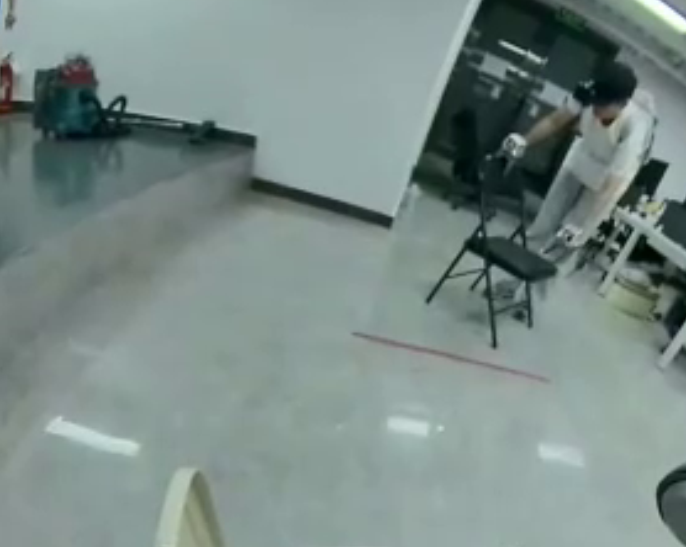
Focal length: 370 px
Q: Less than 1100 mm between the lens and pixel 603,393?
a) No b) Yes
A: a)
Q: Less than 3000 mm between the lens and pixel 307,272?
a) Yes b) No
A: a)
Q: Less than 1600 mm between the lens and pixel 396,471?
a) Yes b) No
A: a)
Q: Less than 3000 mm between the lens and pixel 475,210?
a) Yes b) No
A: b)
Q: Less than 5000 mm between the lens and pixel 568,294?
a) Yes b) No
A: a)
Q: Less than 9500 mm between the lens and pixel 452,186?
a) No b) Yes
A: b)
